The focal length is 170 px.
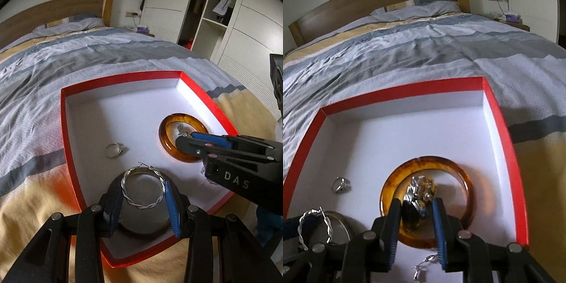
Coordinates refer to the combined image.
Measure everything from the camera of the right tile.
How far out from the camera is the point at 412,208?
0.112 meters

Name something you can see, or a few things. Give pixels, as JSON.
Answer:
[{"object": "ring", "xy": [341, 184]}, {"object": "amber bangle", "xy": [425, 202]}]

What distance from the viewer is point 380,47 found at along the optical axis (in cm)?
51.2

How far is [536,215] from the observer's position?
99 millimetres

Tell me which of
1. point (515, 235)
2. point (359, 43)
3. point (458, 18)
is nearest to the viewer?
point (515, 235)

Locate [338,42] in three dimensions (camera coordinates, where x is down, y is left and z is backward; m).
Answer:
(-0.773, 0.633, -1.002)

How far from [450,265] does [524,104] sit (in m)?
0.188

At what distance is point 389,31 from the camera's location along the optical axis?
0.791 metres

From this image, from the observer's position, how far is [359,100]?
0.189m

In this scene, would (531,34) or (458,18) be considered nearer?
(531,34)

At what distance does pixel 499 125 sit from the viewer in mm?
129

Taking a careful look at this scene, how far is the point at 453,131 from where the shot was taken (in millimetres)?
169

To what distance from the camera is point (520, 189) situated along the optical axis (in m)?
0.086

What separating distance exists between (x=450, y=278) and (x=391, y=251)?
2.28 inches

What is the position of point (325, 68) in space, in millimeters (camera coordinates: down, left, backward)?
(-275, 351, -500)

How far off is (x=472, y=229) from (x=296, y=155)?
0.188m

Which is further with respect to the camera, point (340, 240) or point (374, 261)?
point (340, 240)
